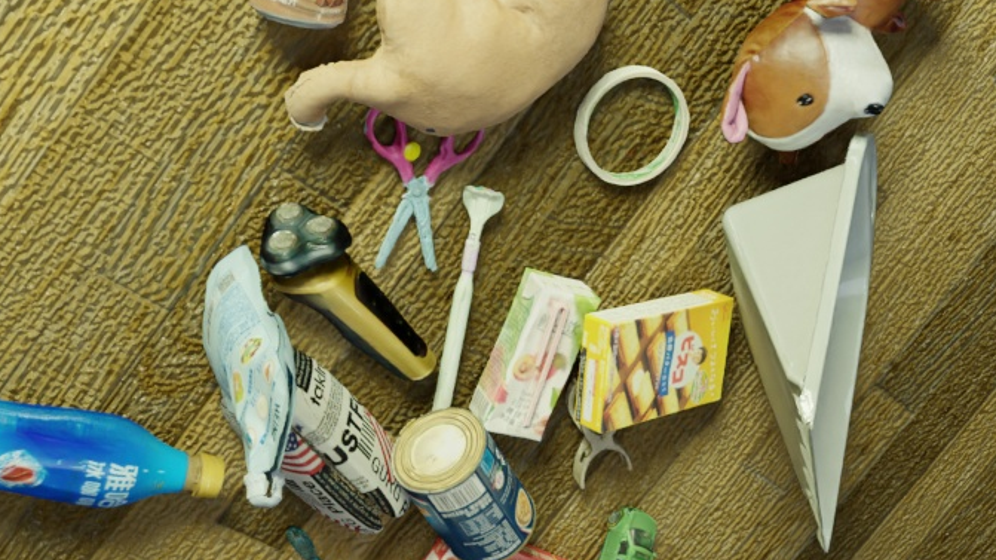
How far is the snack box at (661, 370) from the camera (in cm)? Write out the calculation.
Edge pixels: (580, 361), (725, 361)
Real span across the line of sight ≈ 11.1 cm
Span in pixels = 725 - 580 = 145 px
Focal length ≈ 1360 px
Depth = focal length * real span / span in pixels = 1360 * 11.1 / 145 = 104.1 cm
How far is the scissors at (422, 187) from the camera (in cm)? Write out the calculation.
Edge pixels: (378, 111), (378, 268)
Real span across the line of sight ≈ 10.8 cm
Span in pixels = 268 - 111 = 157 px
Depth = focal length * real span / span in pixels = 1360 * 10.8 / 157 = 93.6 cm
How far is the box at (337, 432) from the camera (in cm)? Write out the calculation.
Edge pixels: (293, 353), (375, 533)
Real span across the line of sight ≈ 14.2 cm
Span in pixels = sqrt((375 - 293)^2 + (533 - 353)^2) = 198 px
Depth = focal length * real span / span in pixels = 1360 * 14.2 / 198 = 97.5 cm
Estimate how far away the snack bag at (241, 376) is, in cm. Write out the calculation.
Edge pixels: (215, 264), (281, 499)
Real span across the line of sight ≈ 15.3 cm
Span in pixels = sqrt((281 - 215)^2 + (499 - 264)^2) = 244 px
Depth = focal length * real span / span in pixels = 1360 * 15.3 / 244 = 85.3 cm
